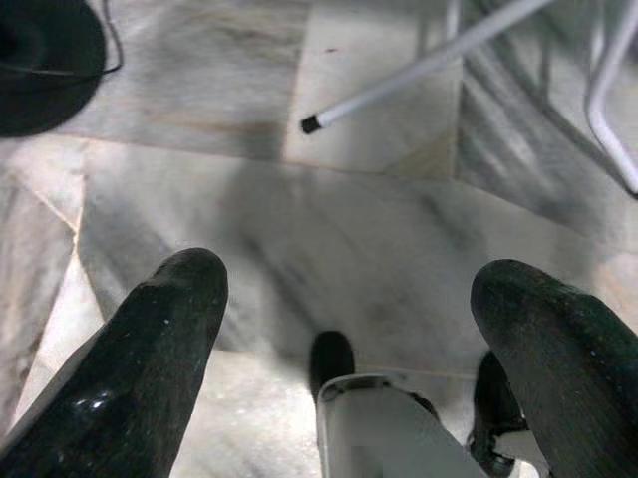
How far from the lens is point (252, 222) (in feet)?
2.144

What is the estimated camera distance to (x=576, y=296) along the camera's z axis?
2.87 inches

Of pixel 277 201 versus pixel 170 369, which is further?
pixel 277 201

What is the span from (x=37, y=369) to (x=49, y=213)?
24.3 centimetres

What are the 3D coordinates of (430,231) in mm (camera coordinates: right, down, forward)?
(179, -12, 668)

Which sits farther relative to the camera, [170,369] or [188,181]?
[188,181]

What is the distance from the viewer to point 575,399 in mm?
65

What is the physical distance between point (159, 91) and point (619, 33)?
25.66 inches

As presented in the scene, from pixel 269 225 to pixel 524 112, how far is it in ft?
1.614

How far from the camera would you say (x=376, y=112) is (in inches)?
27.28

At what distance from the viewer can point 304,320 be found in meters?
0.632

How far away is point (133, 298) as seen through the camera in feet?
0.233

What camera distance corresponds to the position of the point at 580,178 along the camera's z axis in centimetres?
69.8

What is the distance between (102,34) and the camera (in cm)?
67.9

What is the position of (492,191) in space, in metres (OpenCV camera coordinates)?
(0.291, -0.081, 0.686)

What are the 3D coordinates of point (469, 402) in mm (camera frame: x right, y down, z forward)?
(229, 256, 627)

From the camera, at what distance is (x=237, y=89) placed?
689 millimetres

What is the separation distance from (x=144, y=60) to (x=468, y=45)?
0.527m

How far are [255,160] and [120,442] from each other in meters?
0.640

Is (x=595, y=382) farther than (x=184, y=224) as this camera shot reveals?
No

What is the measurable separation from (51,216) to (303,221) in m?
0.405
